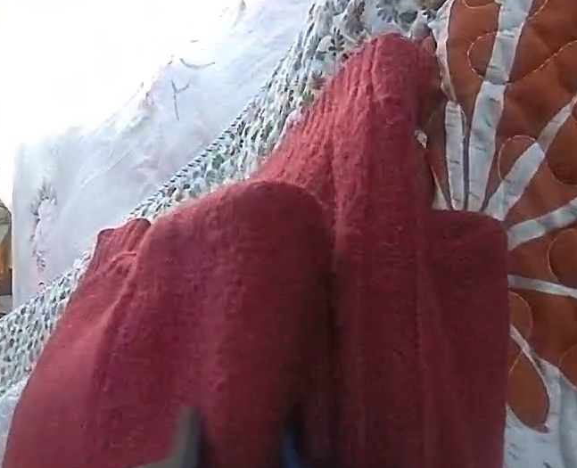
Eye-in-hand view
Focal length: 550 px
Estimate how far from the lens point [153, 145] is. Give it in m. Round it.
About 0.77 m from the camera.
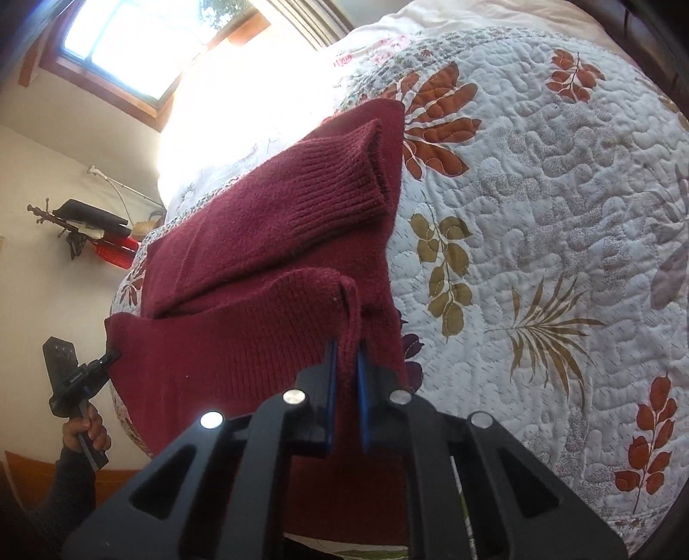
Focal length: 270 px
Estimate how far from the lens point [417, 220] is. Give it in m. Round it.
About 0.20 m from the camera.
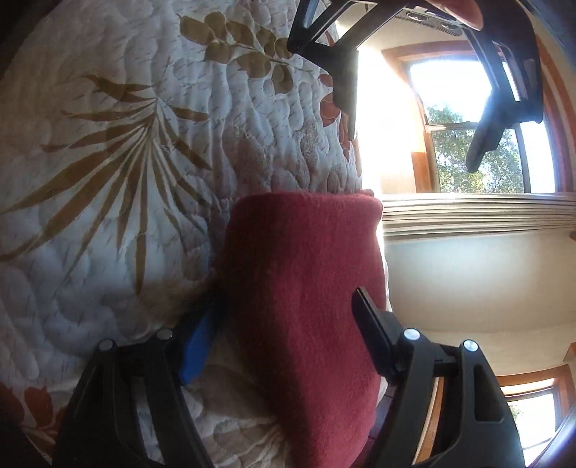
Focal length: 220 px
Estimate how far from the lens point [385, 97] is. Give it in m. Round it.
About 1.47 m from the camera.
